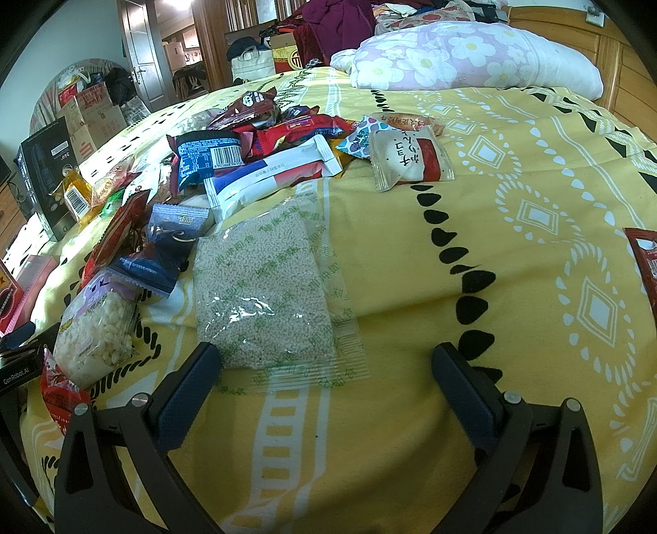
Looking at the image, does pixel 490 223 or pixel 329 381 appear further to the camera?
pixel 490 223

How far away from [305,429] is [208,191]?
17.6 cm

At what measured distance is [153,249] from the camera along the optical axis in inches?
5.10

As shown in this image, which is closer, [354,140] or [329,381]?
[329,381]

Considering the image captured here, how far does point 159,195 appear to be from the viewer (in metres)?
0.172

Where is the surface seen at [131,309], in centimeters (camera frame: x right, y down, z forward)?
(-11.9, 2.2, 11.8)

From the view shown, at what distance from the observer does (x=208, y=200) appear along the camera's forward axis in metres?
0.175

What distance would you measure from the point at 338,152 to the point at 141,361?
0.207m

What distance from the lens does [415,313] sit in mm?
104

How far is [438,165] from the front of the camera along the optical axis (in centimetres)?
17.1

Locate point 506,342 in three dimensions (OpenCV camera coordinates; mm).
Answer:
(76, 30, 85)

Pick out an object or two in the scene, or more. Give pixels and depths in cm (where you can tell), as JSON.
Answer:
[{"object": "flowery pillow", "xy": [472, 54]}, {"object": "bed", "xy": [534, 173], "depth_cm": 16.2}]

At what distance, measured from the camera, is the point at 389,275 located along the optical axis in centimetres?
12.0

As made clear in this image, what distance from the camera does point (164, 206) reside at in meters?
0.156

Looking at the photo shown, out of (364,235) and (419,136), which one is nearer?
(364,235)

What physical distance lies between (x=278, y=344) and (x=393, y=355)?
4.7 cm

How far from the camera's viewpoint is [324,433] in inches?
2.97

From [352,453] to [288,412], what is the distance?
0.091 feet
